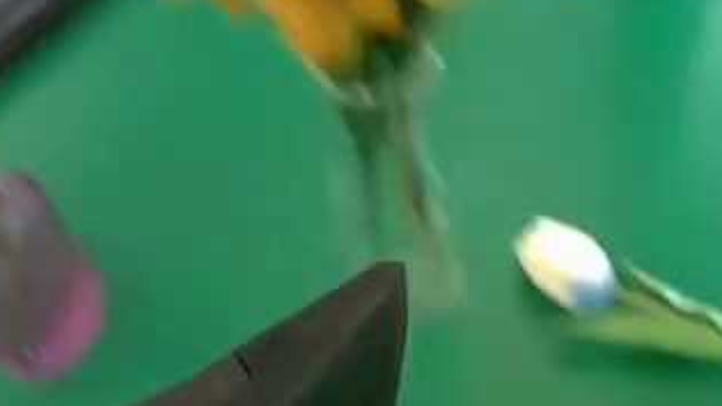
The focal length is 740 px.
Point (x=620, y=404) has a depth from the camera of 33.1 centimeters.
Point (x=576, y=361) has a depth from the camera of 34.7 centimeters.
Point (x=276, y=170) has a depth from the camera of 44.9 centimeters.
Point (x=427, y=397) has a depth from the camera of 34.7 centimeters.
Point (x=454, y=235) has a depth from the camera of 40.3 centimeters.
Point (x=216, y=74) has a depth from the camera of 50.8 centimeters.
